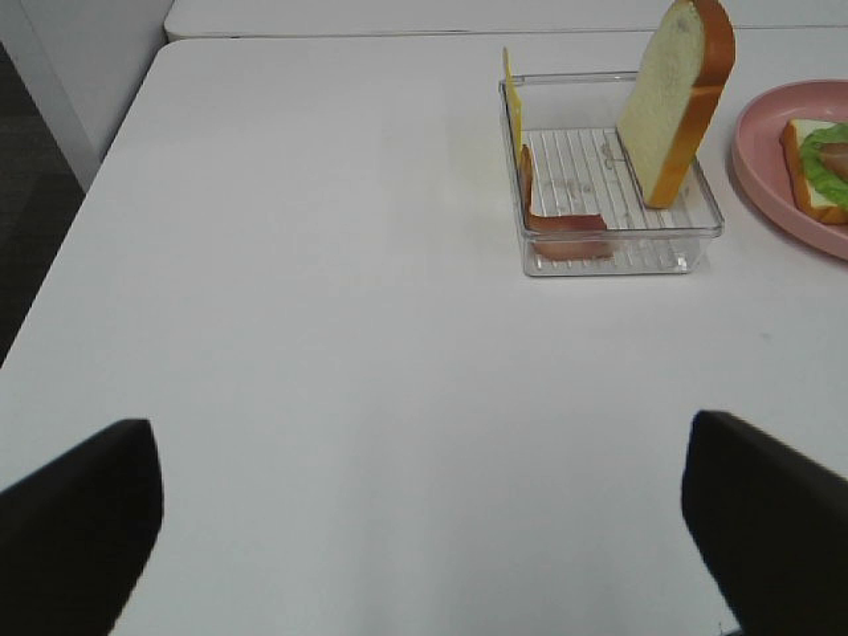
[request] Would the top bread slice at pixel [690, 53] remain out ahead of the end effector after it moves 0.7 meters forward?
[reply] no
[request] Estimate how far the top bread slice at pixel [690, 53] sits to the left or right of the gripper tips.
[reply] 0.186 meters right
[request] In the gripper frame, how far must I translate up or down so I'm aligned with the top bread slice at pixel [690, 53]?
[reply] 0.063 meters up
